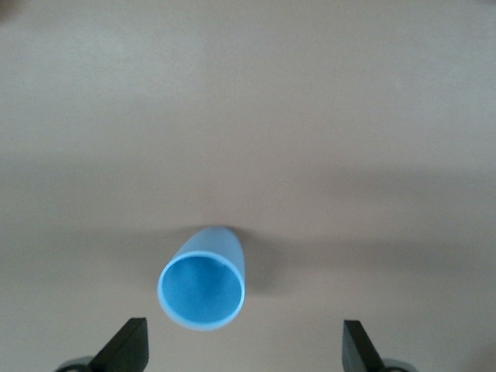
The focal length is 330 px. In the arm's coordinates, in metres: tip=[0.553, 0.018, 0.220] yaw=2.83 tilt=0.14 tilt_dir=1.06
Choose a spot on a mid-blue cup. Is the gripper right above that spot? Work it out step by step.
Mid-blue cup: at (201, 287)
Going straight down, the gripper lands at: (264, 209)
Gap right in the picture ≈ -0.069 m
Gap up in the picture ≈ -0.079 m
Picture right, in the arm's axes = (cos(yaw), sin(yaw)) = (cos(2.83), sin(2.83)) = (-0.952, 0.307)
Picture up, in the arm's axes = (-sin(yaw), cos(yaw)) = (-0.307, -0.952)
Move = gap right × picture right + gap up × picture up = -0.069 × (-0.952, 0.307) + (-0.079) × (-0.307, -0.952) = (0.090, 0.054) m
Goal = tip + move = (0.553, 0.018) + (0.090, 0.054) = (0.643, 0.072) m
Distance to move = √(0.090² + 0.054²) = 0.105 m
Lined up (within 0.02 m)? 0.105 ≥ 0.02, so no
